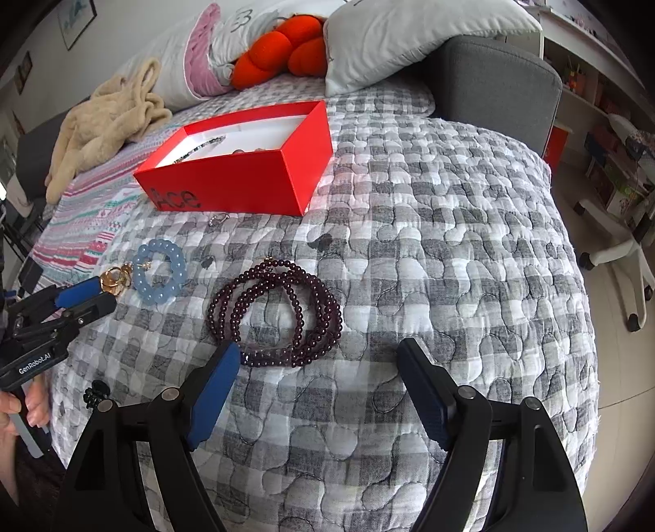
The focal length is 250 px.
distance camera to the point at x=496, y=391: 92 millimetres.
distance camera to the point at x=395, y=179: 189 millimetres.
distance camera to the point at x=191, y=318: 148 millimetres.
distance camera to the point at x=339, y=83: 342 millimetres.
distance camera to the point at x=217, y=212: 207 millimetres.
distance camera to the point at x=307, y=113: 190 millimetres.
